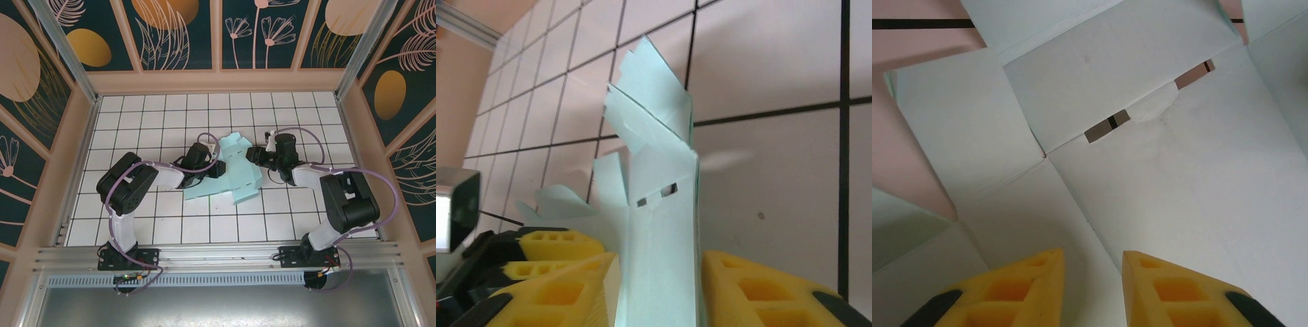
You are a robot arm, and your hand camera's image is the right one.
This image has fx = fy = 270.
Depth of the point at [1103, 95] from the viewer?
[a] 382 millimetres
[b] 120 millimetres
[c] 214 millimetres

b

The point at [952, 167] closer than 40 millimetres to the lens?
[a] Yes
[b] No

b

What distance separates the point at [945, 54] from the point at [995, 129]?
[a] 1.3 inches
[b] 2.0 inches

a

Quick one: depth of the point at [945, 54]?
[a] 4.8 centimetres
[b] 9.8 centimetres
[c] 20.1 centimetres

b

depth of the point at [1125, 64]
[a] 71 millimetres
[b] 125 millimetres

b

